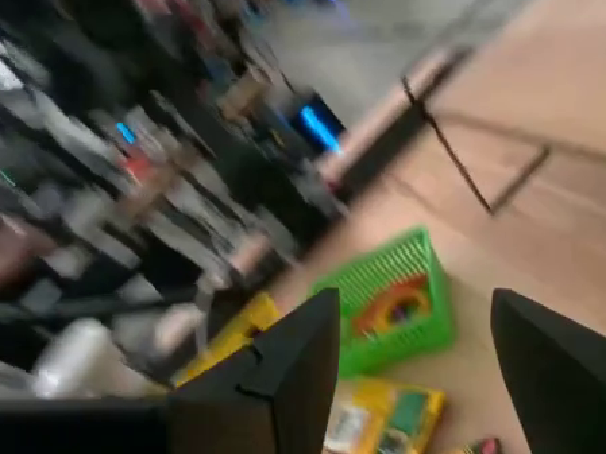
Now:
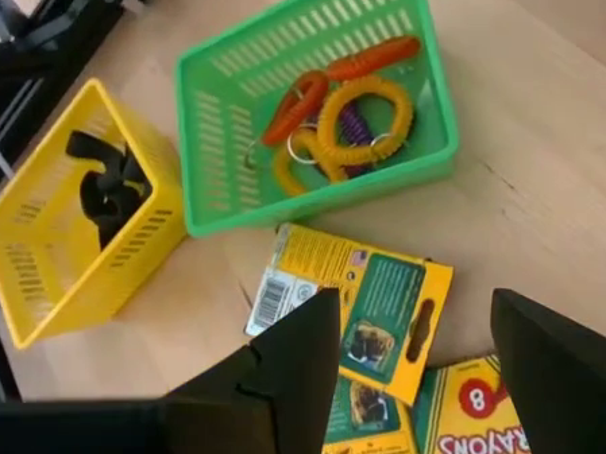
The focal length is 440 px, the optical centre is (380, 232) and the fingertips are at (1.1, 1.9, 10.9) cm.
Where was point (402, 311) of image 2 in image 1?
[414, 420]
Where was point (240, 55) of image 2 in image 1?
[344, 282]
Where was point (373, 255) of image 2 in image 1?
[401, 390]
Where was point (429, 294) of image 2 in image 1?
[428, 408]
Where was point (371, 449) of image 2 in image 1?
out of view
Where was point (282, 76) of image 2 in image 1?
[365, 293]
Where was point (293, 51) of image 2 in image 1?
[371, 280]
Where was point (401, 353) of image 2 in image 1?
[410, 446]
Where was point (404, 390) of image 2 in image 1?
out of view
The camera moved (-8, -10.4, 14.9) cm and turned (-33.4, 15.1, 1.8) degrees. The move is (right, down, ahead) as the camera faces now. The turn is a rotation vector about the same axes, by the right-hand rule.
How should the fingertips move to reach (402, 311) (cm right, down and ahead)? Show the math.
In image 1: (414, 420)
Lens distortion: small
Without the rotation = (414, 420) rotated by (33.4, -15.1, -1.8) degrees = (297, 152)
Shift in y = 152 - 311 = -159 px
Pixels from centre = 152 - 232 = -80 px
Depth = (focal length * move down - pixels from centre * move ahead) / shift = (440 * (-10.4) - (-80) * 14.9) / (-159) = (-4576 - (-1192)) / (-159) = -3384 / (-159) = 21.3 cm
Right of the camera = (x - centre x) * depth / focal length = (402 - 380) * 21.3 / 440 = 1.1 cm
Down from the camera = (y - centre y) * depth / focal length = (311 - 232) * 21.3 / 440 = 3.8 cm
From the fingertips = (right, down, depth) - fingertips = (1.1, 3.8, 21.3) - (1.1, 1.9, 10.9) = (0.0, 1.9, 10.4) cm
Between the fingers? no
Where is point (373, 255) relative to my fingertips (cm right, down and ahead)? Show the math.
In image 1: (401, 390)
Lens distortion: small
Without the rotation = (401, 390) rotated by (33.4, -15.1, -1.8) degrees = (282, 125)
Shift in y = 125 - 255 = -130 px
Pixels from centre = 125 - 232 = -107 px
Depth = (focal length * move down - pixels from centre * move ahead) / shift = (440 * (-10.4) - (-107) * 14.9) / (-130) = (-4576 - (-1594.3)) / (-130) = -2981.7 / (-130) = 22.9 cm
Right of the camera = (x - centre x) * depth / focal length = (373 - 380) * 22.9 / 440 = -0.4 cm
Down from the camera = (y - centre y) * depth / focal length = (255 - 232) * 22.9 / 440 = 1.2 cm
From the fingertips = (right, down, depth) - fingertips = (-0.4, 1.2, 22.9) - (1.1, 1.9, 10.9) = (-1.5, -0.7, 12.0) cm
Between the fingers? no
